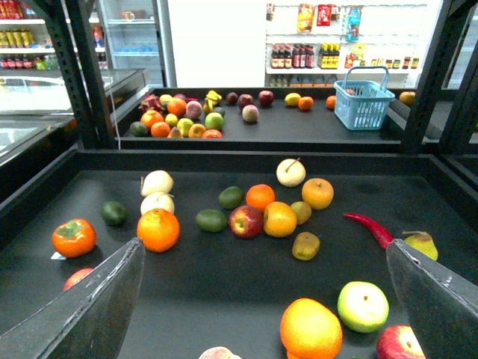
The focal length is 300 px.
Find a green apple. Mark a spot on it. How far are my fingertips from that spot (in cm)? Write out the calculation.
Where the fingertips would meet: pixel (262, 250), depth ~ 10.0 cm
Green apple: pixel (362, 305), depth ~ 51.2 cm
Ahead = object depth - fingertip depth = 51.2 - 10.0 = 41.2 cm
Right of the fingertips ~ 20.6 cm
Down from the fingertips ~ 19.0 cm
Distance = sqrt(ahead**2 + right**2 + down**2) = sqrt(41.2**2 + 20.6**2 + 19.0**2) = 49.8 cm
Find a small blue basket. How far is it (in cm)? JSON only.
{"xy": [364, 104], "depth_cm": 140.6}
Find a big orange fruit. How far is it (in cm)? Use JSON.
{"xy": [158, 229], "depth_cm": 66.3}
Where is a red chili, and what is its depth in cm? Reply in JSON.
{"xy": [370, 226], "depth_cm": 76.9}
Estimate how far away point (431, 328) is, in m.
0.083
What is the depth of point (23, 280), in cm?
63.9
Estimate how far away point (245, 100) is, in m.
1.754
